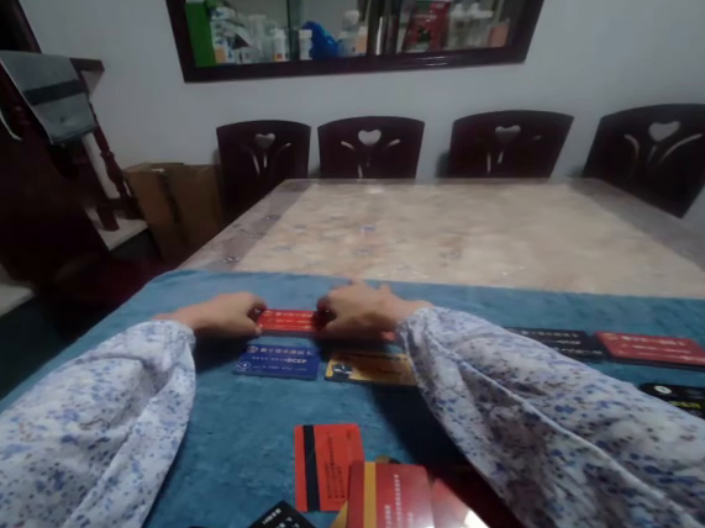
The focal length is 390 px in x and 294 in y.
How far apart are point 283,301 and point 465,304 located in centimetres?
24.0

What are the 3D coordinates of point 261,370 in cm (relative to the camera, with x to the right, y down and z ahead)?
(-9.2, 14.3, 36.7)

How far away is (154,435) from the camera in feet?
0.75

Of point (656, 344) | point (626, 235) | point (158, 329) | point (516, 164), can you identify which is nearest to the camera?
point (158, 329)

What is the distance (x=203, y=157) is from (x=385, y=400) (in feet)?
6.23

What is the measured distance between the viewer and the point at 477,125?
1756 mm

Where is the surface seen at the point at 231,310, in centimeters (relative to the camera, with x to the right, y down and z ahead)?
(-11.9, 6.0, 36.4)

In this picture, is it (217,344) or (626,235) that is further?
(626,235)

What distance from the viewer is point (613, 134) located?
170.8cm

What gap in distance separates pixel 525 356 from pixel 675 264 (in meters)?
0.60

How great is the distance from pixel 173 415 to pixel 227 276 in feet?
1.20

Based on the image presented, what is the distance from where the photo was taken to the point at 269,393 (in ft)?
1.11

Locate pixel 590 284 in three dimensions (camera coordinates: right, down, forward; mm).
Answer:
(338, 45, 627)

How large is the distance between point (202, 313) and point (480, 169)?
168.7cm

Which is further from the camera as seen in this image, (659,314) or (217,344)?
(659,314)

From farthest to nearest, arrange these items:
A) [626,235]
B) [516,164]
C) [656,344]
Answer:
[516,164] → [626,235] → [656,344]

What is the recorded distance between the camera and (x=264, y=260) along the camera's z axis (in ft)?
2.20

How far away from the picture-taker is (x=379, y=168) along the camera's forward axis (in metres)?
1.73

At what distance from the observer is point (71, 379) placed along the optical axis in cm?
20.2

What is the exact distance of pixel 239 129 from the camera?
1.74 m

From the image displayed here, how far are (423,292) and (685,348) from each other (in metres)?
0.28

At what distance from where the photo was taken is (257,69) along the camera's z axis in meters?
1.73

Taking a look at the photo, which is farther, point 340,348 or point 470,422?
point 340,348
